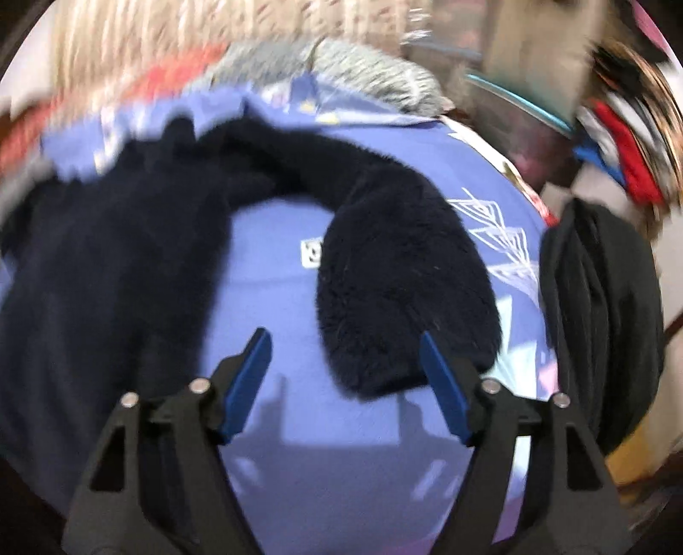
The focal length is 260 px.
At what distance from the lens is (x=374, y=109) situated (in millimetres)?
493

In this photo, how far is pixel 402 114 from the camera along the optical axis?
0.508 m

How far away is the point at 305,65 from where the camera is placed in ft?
1.474

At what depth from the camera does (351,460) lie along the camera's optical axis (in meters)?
0.122

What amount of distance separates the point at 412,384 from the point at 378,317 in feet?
0.176

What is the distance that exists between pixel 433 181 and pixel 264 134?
0.234 m

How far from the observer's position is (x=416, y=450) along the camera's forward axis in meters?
0.128

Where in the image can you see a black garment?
(598,316)

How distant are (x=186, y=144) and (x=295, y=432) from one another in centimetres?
31.7

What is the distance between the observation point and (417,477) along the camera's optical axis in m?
0.116

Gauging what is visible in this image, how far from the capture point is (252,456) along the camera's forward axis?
0.383 feet

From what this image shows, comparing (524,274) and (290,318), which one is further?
(524,274)

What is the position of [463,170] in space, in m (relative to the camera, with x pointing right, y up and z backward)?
(0.200, 0.174, -0.391)

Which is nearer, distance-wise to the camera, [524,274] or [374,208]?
[374,208]

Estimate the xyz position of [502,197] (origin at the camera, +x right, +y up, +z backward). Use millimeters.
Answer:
(247, 118, -350)

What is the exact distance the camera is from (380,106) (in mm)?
494

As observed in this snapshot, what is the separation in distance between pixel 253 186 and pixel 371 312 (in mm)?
192
